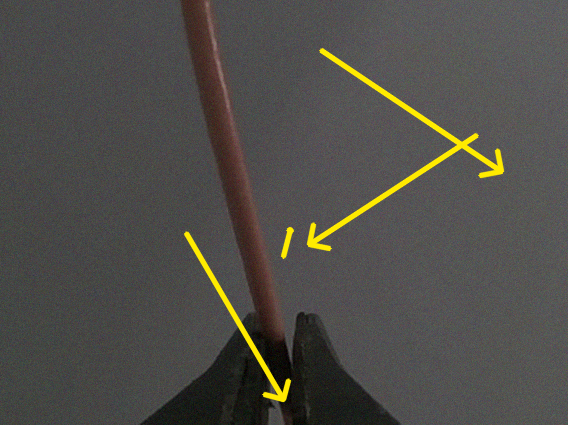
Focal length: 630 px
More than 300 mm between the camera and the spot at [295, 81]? Yes
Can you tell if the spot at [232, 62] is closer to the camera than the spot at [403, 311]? Yes
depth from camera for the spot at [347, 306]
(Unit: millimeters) 656 mm
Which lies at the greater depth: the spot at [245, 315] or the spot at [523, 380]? The spot at [523, 380]
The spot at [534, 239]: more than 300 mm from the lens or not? Yes
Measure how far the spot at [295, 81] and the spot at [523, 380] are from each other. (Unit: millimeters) 459 mm
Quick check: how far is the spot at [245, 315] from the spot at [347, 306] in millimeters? 106 mm
